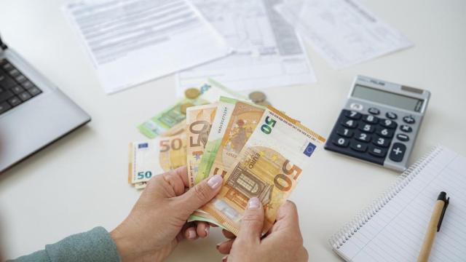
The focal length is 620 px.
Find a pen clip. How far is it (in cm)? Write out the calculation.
Position in the image: (443, 213)
Edge pixels: (437, 231), (448, 196)
Size in pixels = √((448 - 437)² + (231 - 196)²) = 37 px
Real size ≈ 3.8 cm
Depth = focal length · real size / size in pixels = 620 · 3.8 / 37 = 63.7 cm
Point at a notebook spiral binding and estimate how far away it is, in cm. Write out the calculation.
Position in the image: (382, 200)
Edge pixels: (331, 245), (440, 148)
Size in pixels = √((440 - 331)² + (245 - 148)²) = 146 px
Real size ≈ 15.6 cm
Depth = focal length · real size / size in pixels = 620 · 15.6 / 146 = 66.2 cm
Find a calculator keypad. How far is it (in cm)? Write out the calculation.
Position in the image: (370, 135)
Edge pixels: (330, 135), (408, 137)
Size in pixels = √((408 - 330)² + (137 - 135)²) = 78 px
Real size ≈ 9.1 cm
Depth = focal length · real size / size in pixels = 620 · 9.1 / 78 = 72.3 cm
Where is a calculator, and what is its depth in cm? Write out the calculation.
Position in the image: (379, 122)
Edge pixels: (337, 152), (426, 90)
Size in pixels = √((426 - 337)² + (152 - 90)²) = 108 px
Real size ≈ 12.8 cm
Depth = focal length · real size / size in pixels = 620 · 12.8 / 108 = 73.5 cm
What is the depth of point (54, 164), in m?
0.721
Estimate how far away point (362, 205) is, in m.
0.676
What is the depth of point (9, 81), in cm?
77.2
